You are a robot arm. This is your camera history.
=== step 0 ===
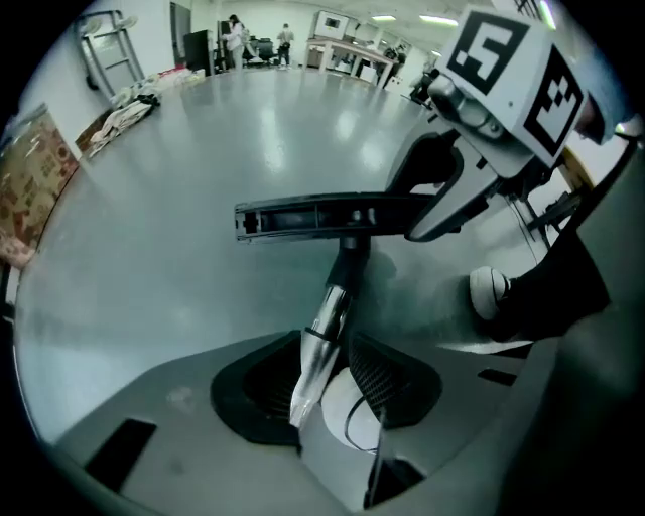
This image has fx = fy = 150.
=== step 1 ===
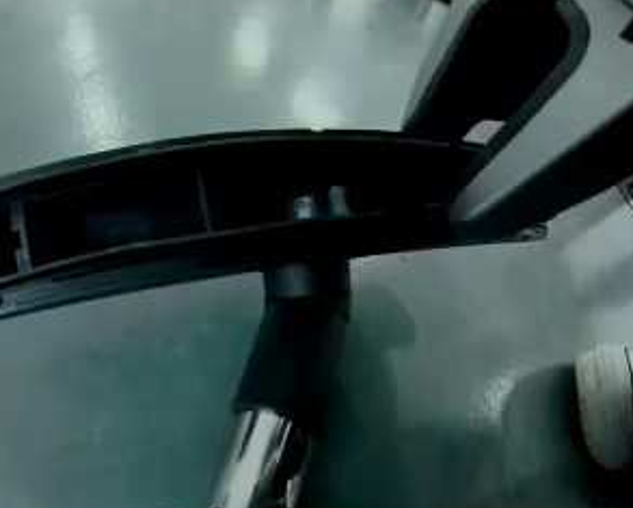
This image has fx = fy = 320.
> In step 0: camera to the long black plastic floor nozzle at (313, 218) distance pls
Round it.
Along the camera's viewing axis, the long black plastic floor nozzle at (313, 218) is 0.14 m out.
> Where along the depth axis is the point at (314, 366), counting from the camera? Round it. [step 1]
The camera is separated from the point at (314, 366) by 0.11 m.
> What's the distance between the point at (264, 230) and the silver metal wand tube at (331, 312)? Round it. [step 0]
The straight-line distance between the point at (264, 230) and the silver metal wand tube at (331, 312) is 0.11 m.
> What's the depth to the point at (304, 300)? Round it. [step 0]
The distance between the lens and the point at (304, 300) is 0.17 m.
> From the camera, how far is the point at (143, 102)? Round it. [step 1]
From the lens, the point at (143, 102) is about 0.22 m away.
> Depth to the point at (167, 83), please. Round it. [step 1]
The image puts the point at (167, 83) at a depth of 0.24 m.
